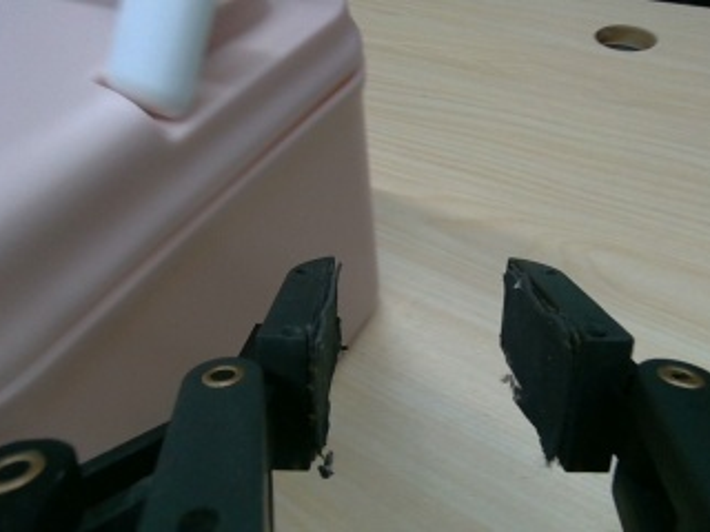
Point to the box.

(109, 209)

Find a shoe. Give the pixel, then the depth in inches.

Can't see any shoe.

